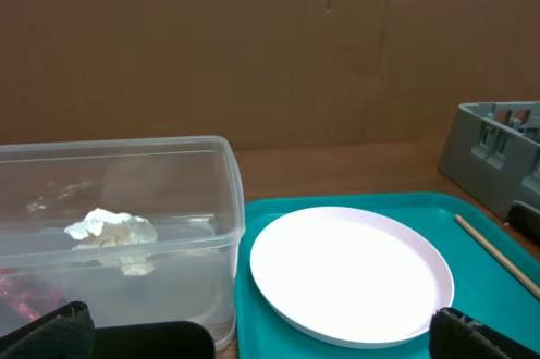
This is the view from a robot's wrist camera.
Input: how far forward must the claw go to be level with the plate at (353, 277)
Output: Approximately 0.200m
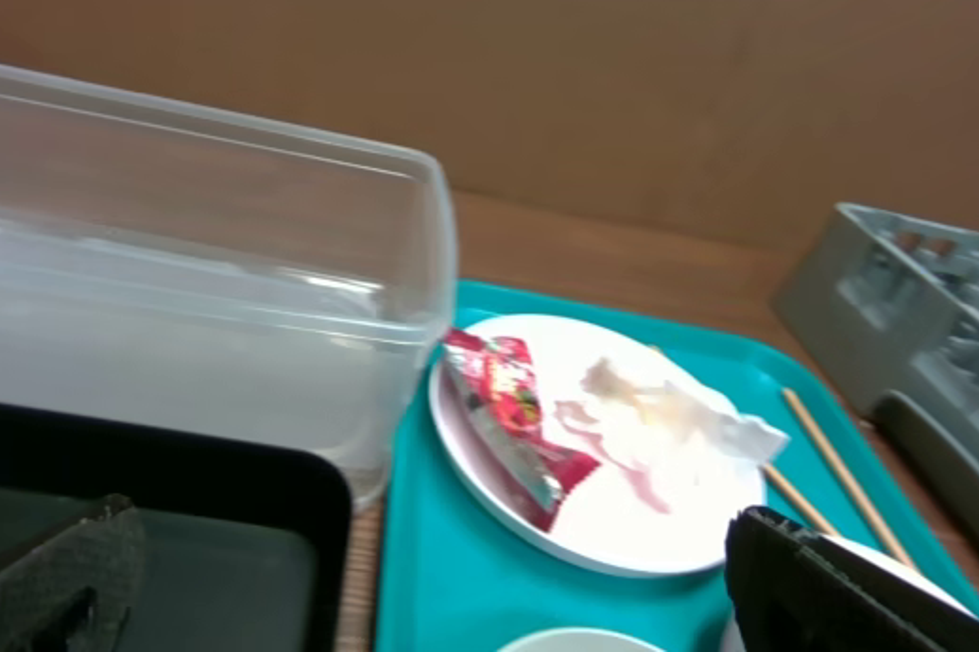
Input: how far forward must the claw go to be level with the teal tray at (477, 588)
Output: Approximately 0.114m
